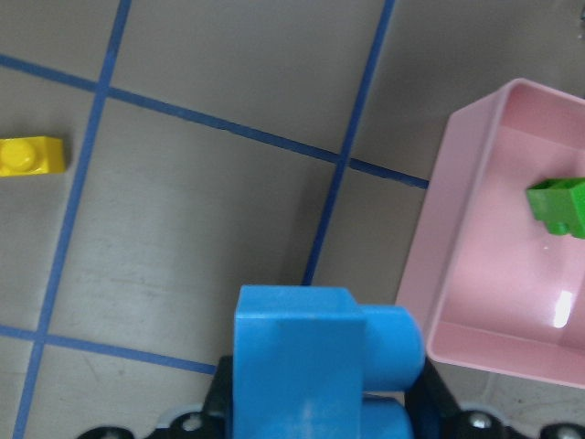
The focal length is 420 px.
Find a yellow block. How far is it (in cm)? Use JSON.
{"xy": [27, 155], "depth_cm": 34.0}
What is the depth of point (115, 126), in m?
0.399
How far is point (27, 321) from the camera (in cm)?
40.5
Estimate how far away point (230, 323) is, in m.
0.433
